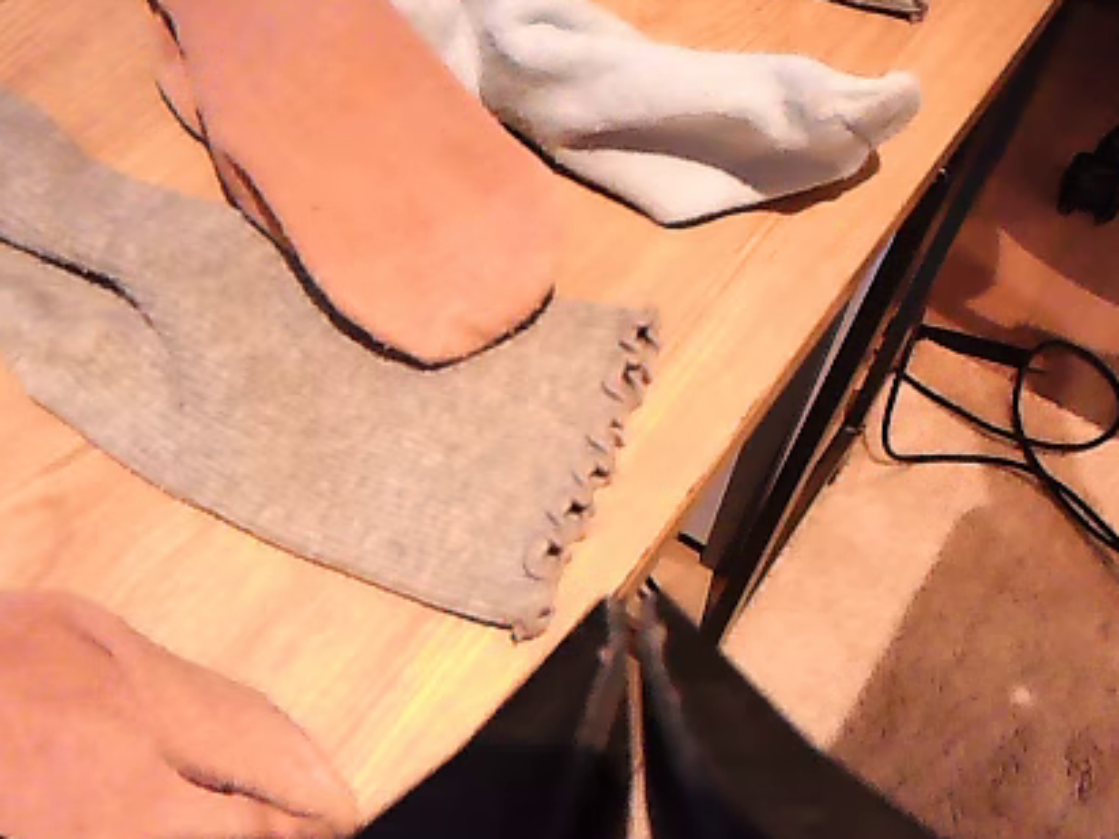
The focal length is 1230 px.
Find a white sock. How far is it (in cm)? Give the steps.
Location: (690, 132)
Opposite edges: (431, 46), (862, 170)
Size in the image = √((862 − 431)² + (170 − 46)²) = 448 px
Actual size ≈ 11.8 cm
Depth = focal length × actual size ÷ size in the image = 1230 × 11.8 ÷ 448 = 32.4 cm
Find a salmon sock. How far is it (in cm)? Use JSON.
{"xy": [358, 153], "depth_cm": 30.3}
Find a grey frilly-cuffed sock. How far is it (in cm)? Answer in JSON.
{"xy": [145, 311], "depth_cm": 29.2}
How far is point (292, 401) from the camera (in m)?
0.28
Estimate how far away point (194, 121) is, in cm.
33.2
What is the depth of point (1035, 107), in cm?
152.3
